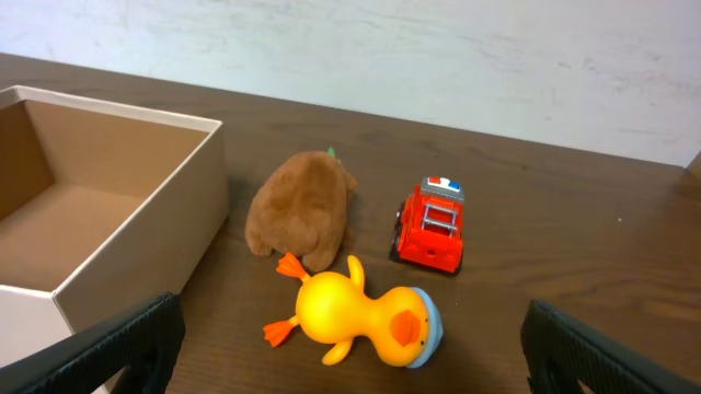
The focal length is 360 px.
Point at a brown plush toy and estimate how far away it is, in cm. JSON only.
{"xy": [296, 222], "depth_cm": 29.0}
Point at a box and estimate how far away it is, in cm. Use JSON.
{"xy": [115, 200], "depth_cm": 35.1}
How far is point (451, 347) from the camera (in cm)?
27.0
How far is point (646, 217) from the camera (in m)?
0.46
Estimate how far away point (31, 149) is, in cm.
33.2
